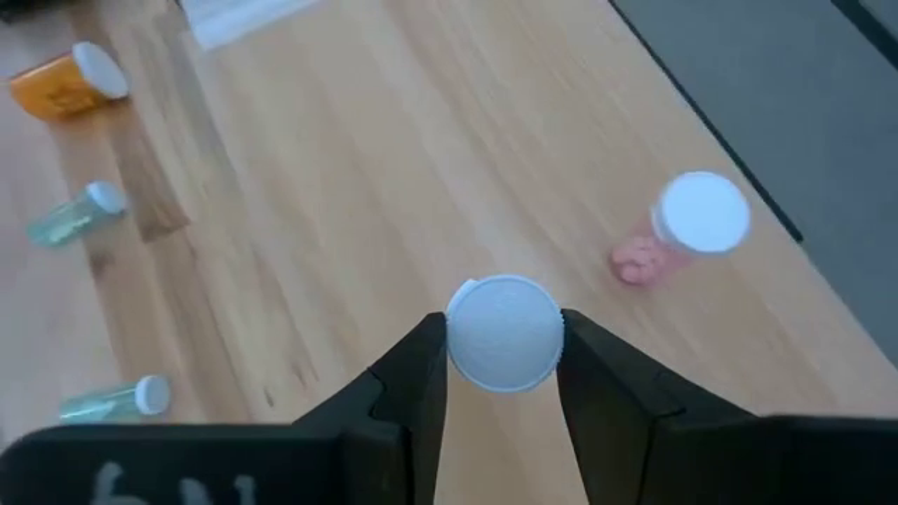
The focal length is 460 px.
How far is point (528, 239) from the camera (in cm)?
20.2
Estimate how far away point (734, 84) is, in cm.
125.3
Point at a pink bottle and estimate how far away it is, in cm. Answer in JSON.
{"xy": [696, 223], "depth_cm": 13.8}
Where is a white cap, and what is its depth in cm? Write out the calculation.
Position in the image: (503, 313)
Opposite edges: (505, 275), (505, 392)
Apparent span = 392 − 275 = 117 px
Actual span ≈ 2.6 cm
Distance = focal length × actual span / apparent span = 460 × 2.6 / 117 = 10.2 cm
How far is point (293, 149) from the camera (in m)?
0.216
